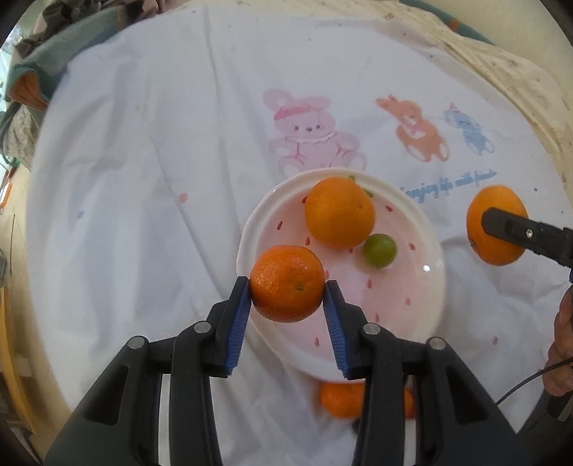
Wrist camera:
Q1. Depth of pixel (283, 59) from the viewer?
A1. about 30.2 cm

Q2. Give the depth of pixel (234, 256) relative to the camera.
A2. about 18.7 cm

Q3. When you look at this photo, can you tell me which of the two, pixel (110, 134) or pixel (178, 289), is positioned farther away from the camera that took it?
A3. pixel (110, 134)

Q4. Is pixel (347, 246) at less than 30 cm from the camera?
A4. yes

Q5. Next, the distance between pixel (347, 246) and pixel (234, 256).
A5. about 9.6 cm

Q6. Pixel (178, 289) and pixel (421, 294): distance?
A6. about 22.2 cm

